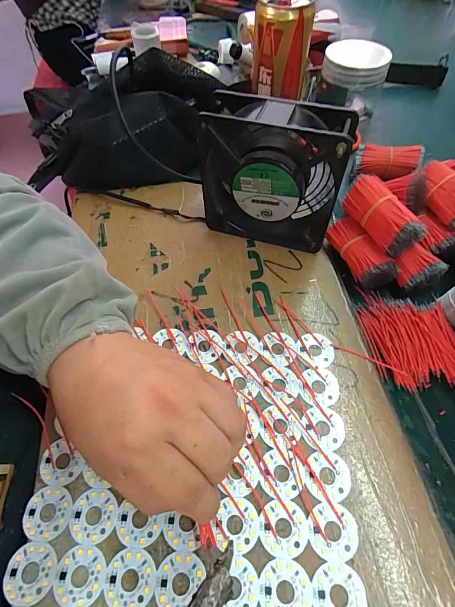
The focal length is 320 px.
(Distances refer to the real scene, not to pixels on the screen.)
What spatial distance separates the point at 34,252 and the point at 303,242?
0.776 feet

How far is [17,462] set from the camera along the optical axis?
0.230 metres

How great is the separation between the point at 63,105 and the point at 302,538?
0.469 metres

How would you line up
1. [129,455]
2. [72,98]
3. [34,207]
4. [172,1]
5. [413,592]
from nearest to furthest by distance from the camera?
[129,455], [413,592], [34,207], [72,98], [172,1]

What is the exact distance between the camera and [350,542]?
0.658ft

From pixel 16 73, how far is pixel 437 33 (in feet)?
4.348

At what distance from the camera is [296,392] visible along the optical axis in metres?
0.251

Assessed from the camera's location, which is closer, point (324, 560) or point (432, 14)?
point (324, 560)

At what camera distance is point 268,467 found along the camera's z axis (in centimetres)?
22.4

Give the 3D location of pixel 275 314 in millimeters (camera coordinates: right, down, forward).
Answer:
(43, 10, 290)

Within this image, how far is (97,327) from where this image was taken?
0.210 metres

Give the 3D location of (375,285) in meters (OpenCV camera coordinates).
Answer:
(0.141, -0.017, 0.310)

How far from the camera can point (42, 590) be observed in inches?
7.60

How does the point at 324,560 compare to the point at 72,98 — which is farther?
the point at 72,98

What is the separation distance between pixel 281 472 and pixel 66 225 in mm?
251

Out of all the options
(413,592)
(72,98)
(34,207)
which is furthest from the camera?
(72,98)

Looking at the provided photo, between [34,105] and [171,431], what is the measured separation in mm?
427

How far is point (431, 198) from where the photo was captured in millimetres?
298

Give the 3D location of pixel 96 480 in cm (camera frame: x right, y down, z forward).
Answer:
(-9.0, 12.1, 22.3)

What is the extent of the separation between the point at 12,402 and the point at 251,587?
0.203 meters

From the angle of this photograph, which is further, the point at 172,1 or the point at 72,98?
the point at 172,1

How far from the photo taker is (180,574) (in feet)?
0.641

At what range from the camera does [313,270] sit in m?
0.314
